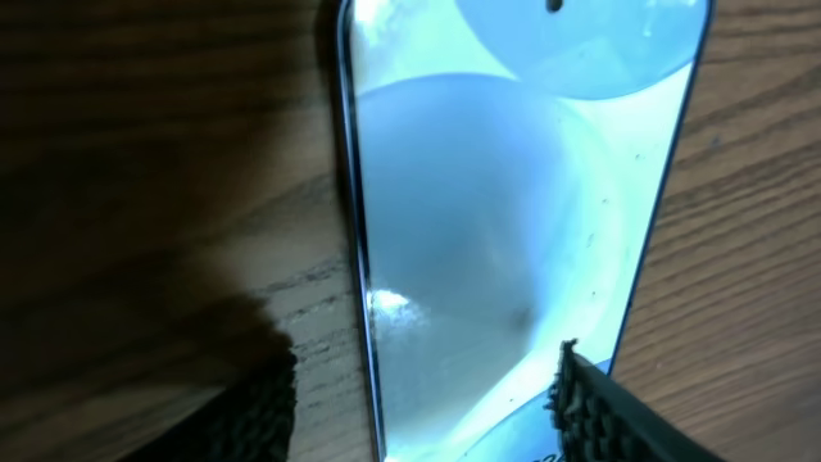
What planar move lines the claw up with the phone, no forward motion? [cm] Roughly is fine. 2 centimeters to the right; 6 centimeters up
